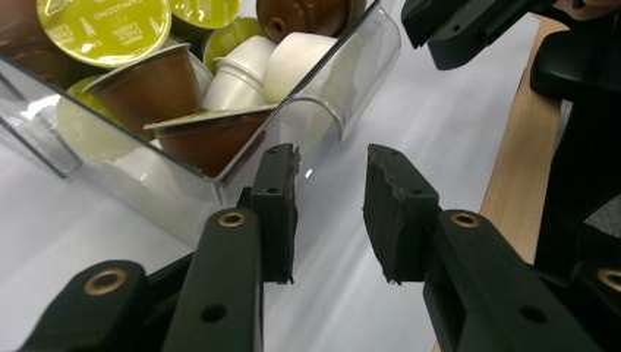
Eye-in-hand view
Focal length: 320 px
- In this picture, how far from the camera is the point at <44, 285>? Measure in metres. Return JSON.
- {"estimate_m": 0.155}
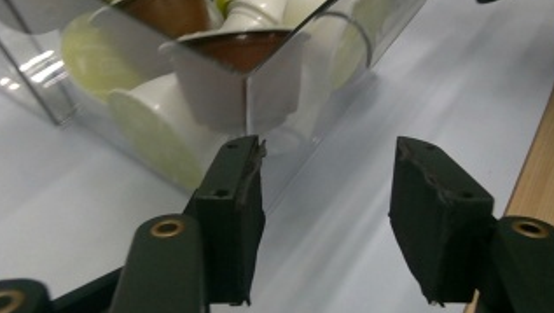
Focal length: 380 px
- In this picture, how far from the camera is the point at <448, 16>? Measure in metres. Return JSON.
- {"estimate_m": 0.287}
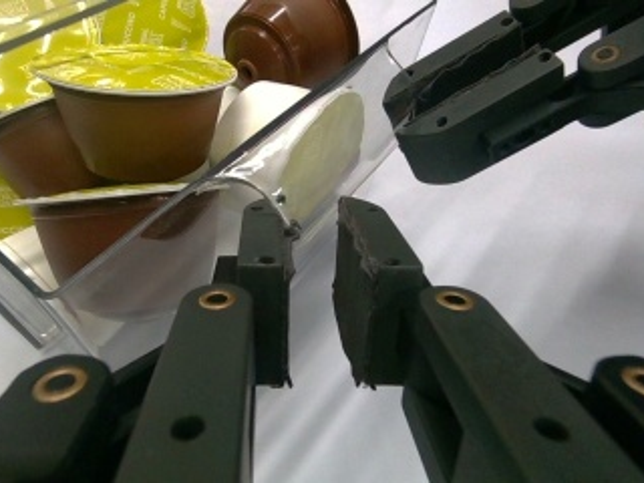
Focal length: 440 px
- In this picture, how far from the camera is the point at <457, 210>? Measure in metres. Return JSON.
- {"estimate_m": 0.234}
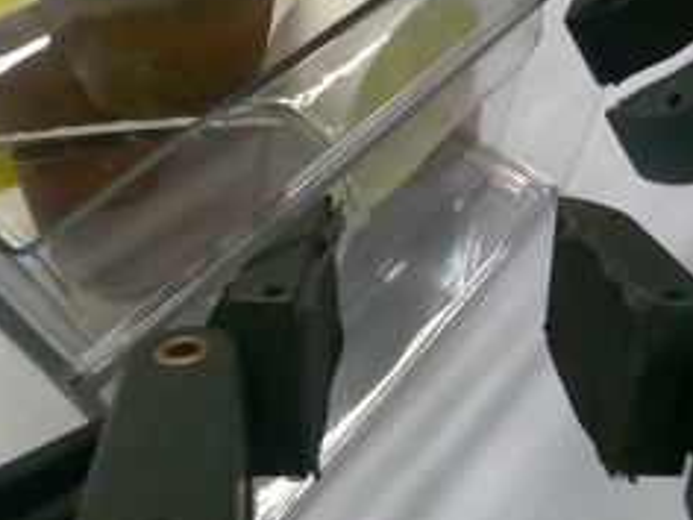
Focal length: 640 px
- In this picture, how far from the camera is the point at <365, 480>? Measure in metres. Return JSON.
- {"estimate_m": 0.166}
